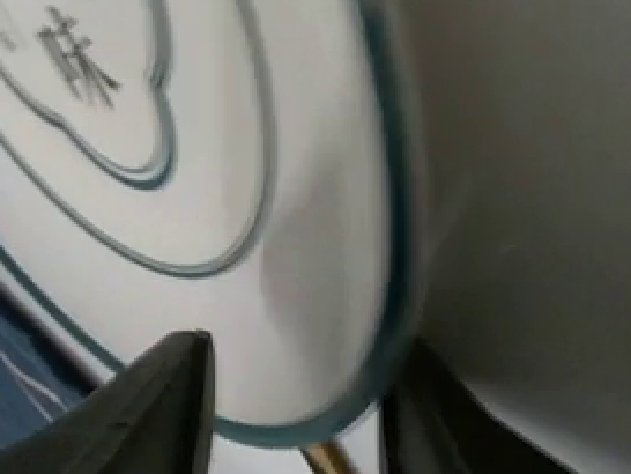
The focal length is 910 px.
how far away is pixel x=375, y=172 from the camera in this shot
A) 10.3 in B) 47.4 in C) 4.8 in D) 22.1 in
C
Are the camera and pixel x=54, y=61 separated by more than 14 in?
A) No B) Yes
A
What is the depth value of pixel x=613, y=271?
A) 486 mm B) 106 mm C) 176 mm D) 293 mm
B
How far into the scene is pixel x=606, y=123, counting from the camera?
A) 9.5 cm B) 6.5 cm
A
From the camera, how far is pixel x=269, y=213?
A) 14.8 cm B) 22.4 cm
A
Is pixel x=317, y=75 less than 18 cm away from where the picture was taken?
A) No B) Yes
B
